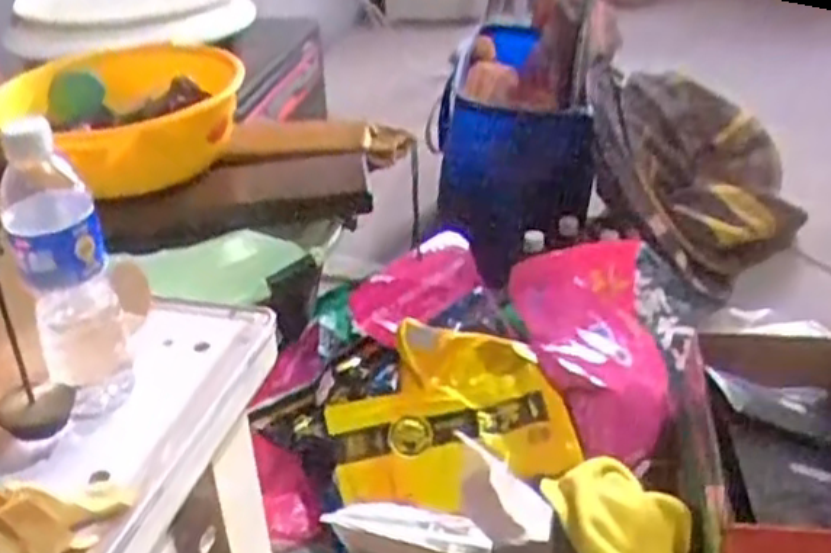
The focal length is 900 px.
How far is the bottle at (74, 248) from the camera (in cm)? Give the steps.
Endpoints: (17, 118), (108, 414)
Actual size ≈ 22.5 cm
Size in pixels = √((108 - 17)² + (414 - 118)²) = 310 px
Depth = focal length · actual size / size in pixels = 900 · 22.5 / 310 = 65.3 cm
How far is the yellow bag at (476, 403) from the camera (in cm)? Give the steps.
Endpoints: (323, 418), (571, 418)
Actual size ≈ 30.2 cm
Size in pixels = 571 - 323 = 248 px
Depth = focal length · actual size / size in pixels = 900 · 30.2 / 248 = 109.6 cm
